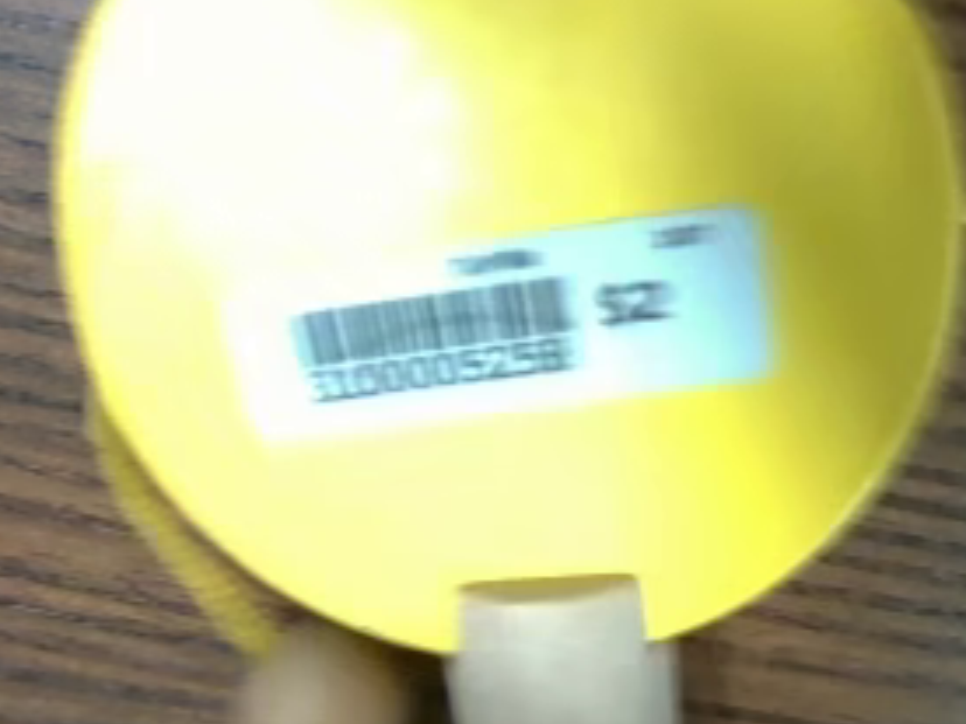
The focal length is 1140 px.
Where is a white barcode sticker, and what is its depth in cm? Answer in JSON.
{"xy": [554, 320], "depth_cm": 6.7}
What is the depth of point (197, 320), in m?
0.067
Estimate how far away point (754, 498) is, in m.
0.072
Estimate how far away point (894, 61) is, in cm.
6.1
